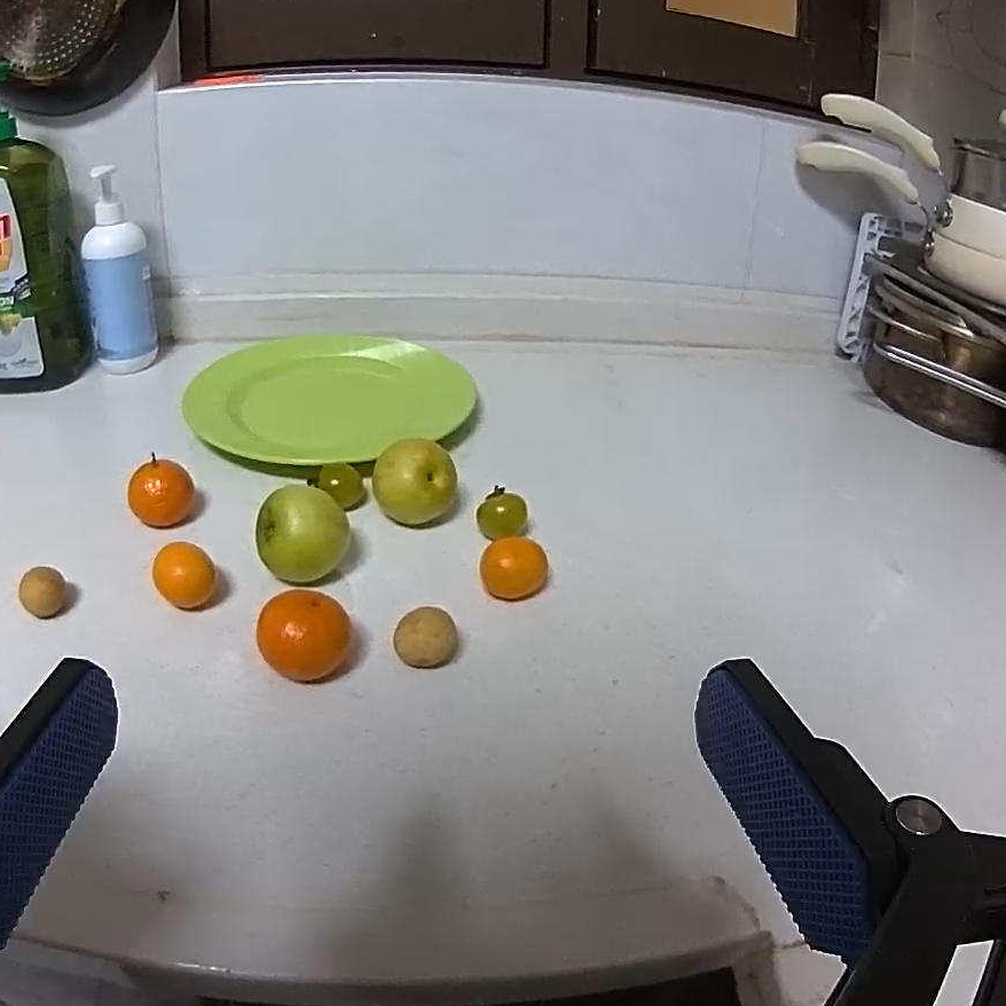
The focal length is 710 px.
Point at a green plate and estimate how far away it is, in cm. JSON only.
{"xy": [297, 401], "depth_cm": 54.8}
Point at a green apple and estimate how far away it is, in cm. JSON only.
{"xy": [304, 531], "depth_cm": 34.8}
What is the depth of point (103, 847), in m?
0.23
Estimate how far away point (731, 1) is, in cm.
58.2
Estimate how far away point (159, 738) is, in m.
0.28
